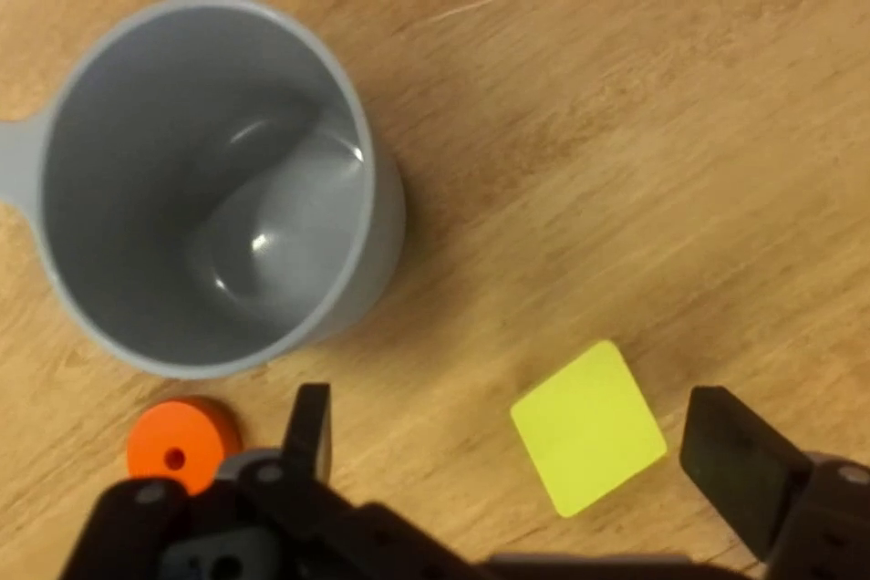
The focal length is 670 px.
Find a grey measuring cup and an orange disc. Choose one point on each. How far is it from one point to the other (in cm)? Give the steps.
Grey measuring cup: pixel (206, 201), depth ≈ 20.8 cm
Orange disc: pixel (179, 443), depth ≈ 20.7 cm
Gap in the image plane ≈ 7.6 cm
Depth gap = 20.8 - 20.7 = 0.1 cm
Straight-line distance = √(gap in the image plane² + depth gap²) = √(7.6² + 0.1²) = 7.6 cm
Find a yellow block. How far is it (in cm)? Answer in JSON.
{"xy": [589, 429], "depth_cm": 15.0}
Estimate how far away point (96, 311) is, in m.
0.16
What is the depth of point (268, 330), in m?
0.20
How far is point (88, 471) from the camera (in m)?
0.23
